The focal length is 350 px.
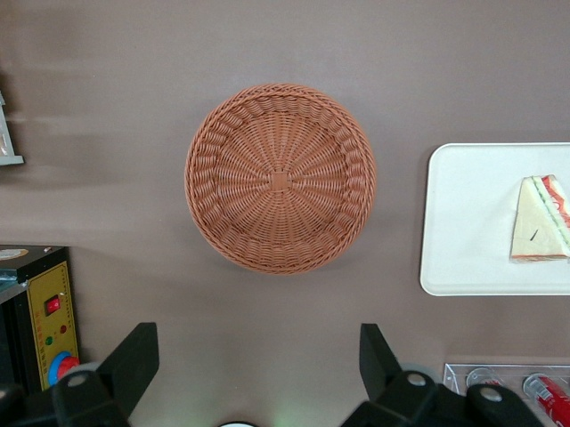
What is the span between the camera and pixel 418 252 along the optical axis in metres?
0.604

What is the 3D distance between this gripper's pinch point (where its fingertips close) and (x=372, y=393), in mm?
59

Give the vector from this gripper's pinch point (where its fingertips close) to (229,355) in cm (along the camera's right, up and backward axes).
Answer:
(-9.8, -20.9, -49.1)

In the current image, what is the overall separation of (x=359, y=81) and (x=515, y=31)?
0.805 feet

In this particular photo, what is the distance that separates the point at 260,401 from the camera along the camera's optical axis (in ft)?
2.217

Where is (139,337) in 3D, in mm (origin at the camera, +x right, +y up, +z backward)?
(-57, -46, -131)

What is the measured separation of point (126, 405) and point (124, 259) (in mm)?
550

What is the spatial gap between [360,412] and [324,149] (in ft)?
1.639

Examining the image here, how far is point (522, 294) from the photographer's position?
24.34 inches

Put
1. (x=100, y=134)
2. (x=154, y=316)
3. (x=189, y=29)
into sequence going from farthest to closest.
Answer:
(x=154, y=316), (x=100, y=134), (x=189, y=29)

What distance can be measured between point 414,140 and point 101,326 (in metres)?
0.654

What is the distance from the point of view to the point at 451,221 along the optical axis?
59.0 cm

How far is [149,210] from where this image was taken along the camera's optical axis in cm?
59.7

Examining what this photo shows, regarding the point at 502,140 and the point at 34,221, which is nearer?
the point at 502,140

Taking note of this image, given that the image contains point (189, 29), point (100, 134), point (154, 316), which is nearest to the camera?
point (189, 29)

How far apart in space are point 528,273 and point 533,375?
0.204 meters

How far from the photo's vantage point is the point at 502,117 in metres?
0.553

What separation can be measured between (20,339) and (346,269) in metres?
0.520

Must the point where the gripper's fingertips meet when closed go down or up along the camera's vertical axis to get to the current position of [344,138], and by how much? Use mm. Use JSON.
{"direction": "up", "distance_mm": 176}

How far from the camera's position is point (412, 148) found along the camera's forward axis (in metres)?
0.566

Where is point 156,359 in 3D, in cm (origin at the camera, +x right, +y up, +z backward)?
(-5.8, -6.2, -15.1)

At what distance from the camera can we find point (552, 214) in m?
0.539

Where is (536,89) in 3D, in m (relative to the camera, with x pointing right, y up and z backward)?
(0.394, 0.204, -0.543)

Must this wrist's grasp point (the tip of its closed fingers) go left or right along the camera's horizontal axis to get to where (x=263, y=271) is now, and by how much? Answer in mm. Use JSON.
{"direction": "left", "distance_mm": 27}

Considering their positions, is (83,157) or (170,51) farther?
(83,157)

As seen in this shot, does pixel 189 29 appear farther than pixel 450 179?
No

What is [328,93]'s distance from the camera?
549mm
